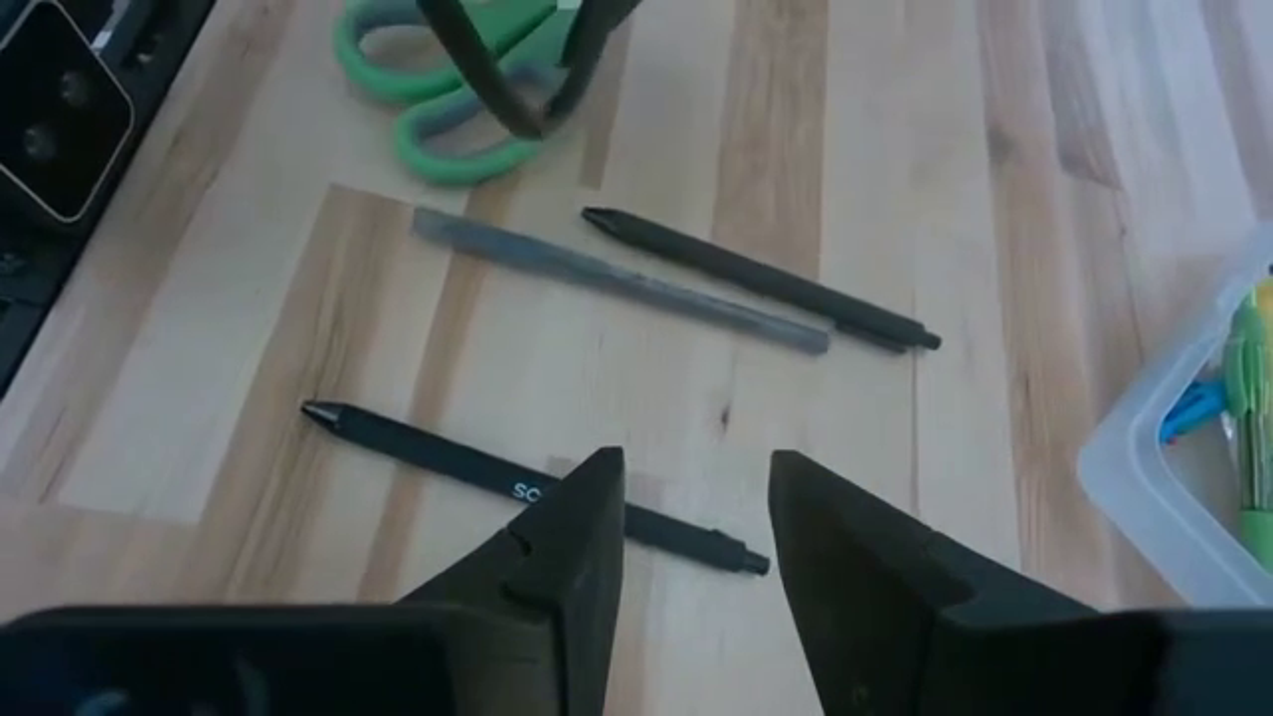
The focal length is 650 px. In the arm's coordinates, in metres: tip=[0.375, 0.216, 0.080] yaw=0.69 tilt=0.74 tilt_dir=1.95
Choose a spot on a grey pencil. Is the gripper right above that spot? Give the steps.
Grey pencil: at (619, 283)
Spot straight below the gripper: (588, 524)
Offset right in the image ≈ 0.008 m
Offset up in the image ≈ 0.082 m
Image right, in the arm's axes = (cos(yaw), sin(yaw)) = (cos(0.69), sin(0.69)) = (0.771, 0.637)
Image up, in the arm's axes = (-sin(yaw), cos(yaw)) = (-0.637, 0.771)
Move = offset right × image right + offset up × image up = 0.008 × (0.771, 0.637) + 0.082 × (-0.637, 0.771) = (-0.046, 0.068) m
Target = tip + move = (0.375, 0.216) + (-0.046, 0.068) = (0.329, 0.284) m
Length of the move = √((-0.046)² + 0.068²) = 0.082 m
Lined up (within 0.02 m)? 0.082 ≥ 0.02, so no
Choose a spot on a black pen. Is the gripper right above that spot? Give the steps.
Black pen: at (480, 462)
Spot straight below the gripper: (588, 524)
Offset right in the image ≈ -0.033 m
Offset up in the image ≈ 0.016 m
Image right, in the arm's axes = (cos(yaw), sin(yaw)) = (cos(0.69), sin(0.69)) = (0.771, 0.637)
Image up, in the arm's axes = (-sin(yaw), cos(yaw)) = (-0.637, 0.771)
Move = offset right × image right + offset up × image up = -0.033 × (0.771, 0.637) + 0.016 × (-0.637, 0.771) = (-0.036, -0.009) m
Target = tip + move = (0.375, 0.216) + (-0.036, -0.009) = (0.339, 0.207) m
Length of the move = √((-0.036)² + (-0.009)²) = 0.037 m
Lined up (within 0.02 m)? 0.037 ≥ 0.02, so no
